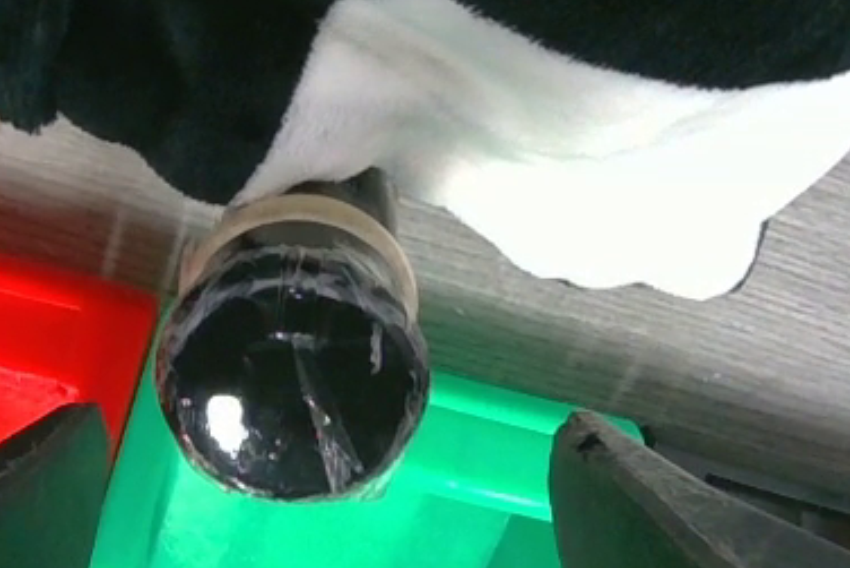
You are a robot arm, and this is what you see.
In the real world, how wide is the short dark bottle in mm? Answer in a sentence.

To fit around the short dark bottle, the fingers should spread 40 mm.

